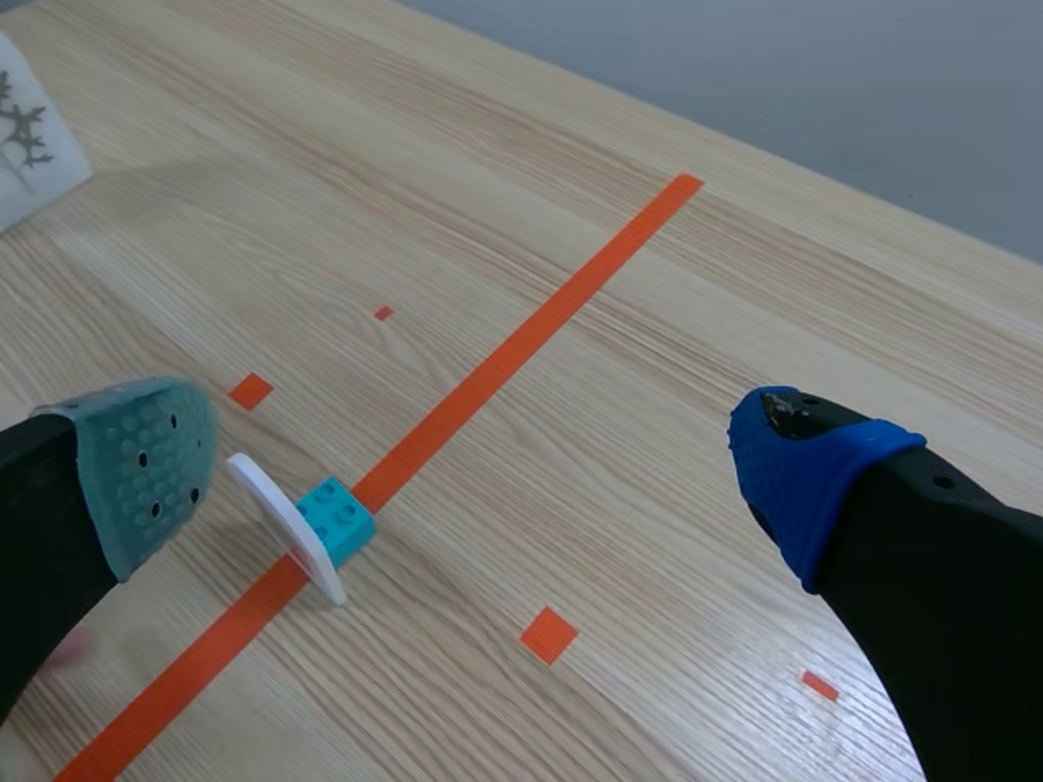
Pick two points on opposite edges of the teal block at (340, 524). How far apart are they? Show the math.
Actual span ≈ 3.6 cm
Edge pixels: (313, 489), (359, 548)
Span in the image = √((359 − 313)² + (548 − 489)²) = 75 px
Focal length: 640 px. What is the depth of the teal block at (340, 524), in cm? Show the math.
Distance = focal length × actual span ÷ span in the image = 640 × 3.6 ÷ 75 = 30.7 cm
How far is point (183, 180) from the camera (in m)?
0.466
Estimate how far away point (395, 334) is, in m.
0.385
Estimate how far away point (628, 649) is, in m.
0.284
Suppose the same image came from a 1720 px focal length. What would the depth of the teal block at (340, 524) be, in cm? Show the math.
Distance = focal length × actual span ÷ span in the image = 1720 × 3.6 ÷ 75 = 82.6 cm
